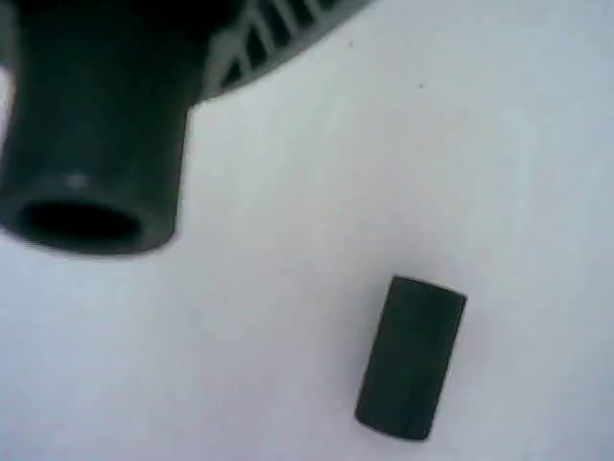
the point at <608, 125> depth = 22.4 cm
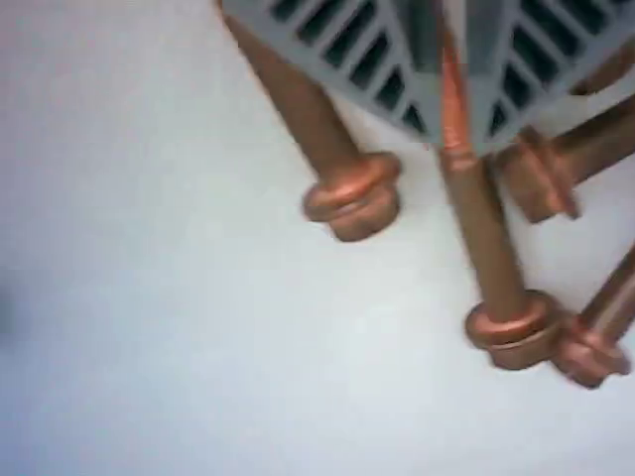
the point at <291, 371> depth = 16.6 cm
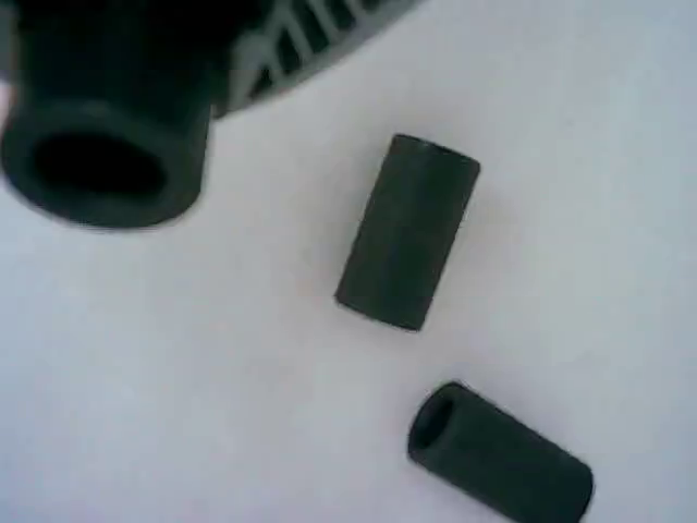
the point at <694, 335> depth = 20.6 cm
